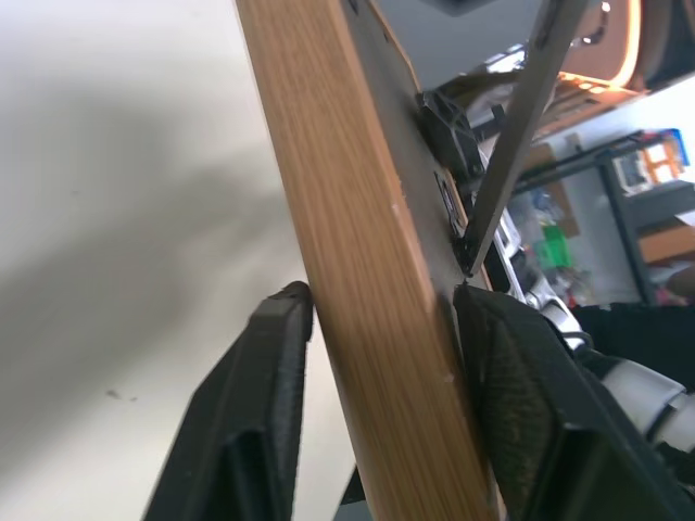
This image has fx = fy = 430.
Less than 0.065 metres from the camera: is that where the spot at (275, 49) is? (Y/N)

N.

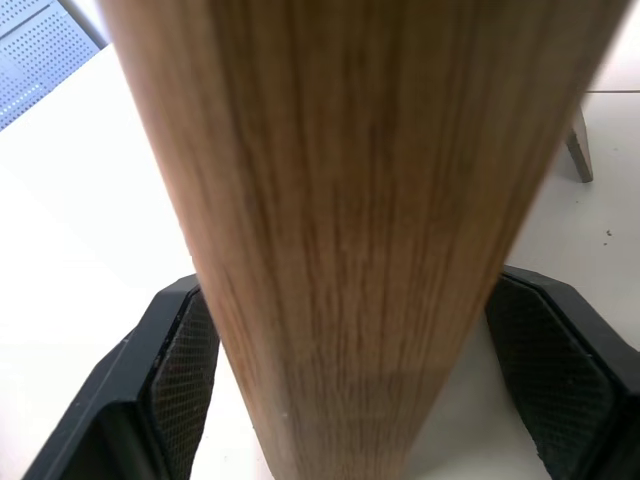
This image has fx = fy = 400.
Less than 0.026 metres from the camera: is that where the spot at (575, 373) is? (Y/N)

N.

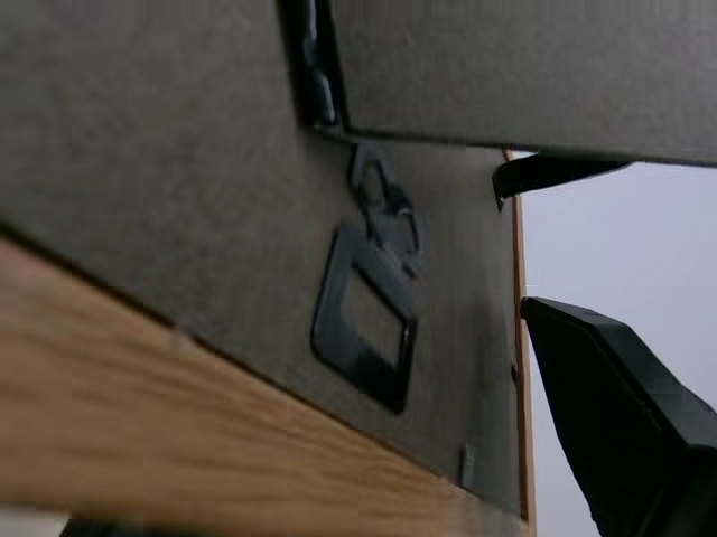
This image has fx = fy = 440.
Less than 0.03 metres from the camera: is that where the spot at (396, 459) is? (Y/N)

N.

